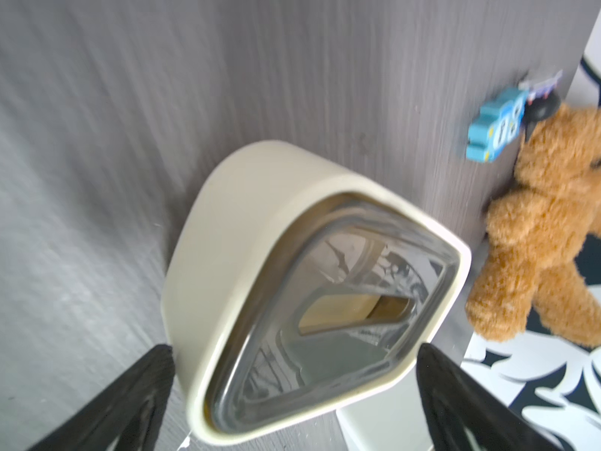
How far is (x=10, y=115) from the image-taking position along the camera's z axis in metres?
0.079

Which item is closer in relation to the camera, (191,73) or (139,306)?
(191,73)

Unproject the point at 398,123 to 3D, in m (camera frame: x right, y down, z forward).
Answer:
(0.074, -0.073, 0.194)

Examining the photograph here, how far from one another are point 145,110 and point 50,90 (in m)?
0.029

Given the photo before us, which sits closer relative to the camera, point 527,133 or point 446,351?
point 527,133

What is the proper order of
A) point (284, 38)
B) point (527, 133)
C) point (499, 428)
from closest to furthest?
1. point (499, 428)
2. point (284, 38)
3. point (527, 133)

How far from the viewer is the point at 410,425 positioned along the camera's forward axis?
30.6 cm

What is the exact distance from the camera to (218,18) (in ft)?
0.335

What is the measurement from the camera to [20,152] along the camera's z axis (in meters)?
0.083

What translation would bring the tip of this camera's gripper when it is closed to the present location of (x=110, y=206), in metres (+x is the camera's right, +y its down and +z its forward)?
(-0.078, -0.055, 0.009)

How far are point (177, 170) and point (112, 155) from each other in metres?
0.025

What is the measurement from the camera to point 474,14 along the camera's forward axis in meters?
0.197

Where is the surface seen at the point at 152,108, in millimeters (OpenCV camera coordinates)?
(-62, -46, 101)

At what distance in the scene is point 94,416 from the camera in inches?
2.47

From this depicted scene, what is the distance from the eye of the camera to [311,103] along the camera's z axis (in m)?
0.144

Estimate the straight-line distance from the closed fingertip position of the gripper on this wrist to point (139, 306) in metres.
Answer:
0.088

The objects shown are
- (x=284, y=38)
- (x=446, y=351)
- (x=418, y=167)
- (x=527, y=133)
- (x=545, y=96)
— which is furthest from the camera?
(x=446, y=351)

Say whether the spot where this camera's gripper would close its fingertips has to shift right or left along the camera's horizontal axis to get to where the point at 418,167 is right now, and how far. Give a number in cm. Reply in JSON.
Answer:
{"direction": "right", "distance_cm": 11.0}

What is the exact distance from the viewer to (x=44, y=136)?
0.085m

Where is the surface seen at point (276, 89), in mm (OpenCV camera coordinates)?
(-13, -66, 129)

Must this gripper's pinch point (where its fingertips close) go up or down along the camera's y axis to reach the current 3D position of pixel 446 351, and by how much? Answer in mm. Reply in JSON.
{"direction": "down", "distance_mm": 213}

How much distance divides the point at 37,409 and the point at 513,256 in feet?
1.658

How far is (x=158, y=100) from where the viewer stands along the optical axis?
101 millimetres

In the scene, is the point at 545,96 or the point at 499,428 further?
the point at 545,96

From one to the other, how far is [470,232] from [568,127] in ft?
0.507

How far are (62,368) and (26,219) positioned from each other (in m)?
0.074
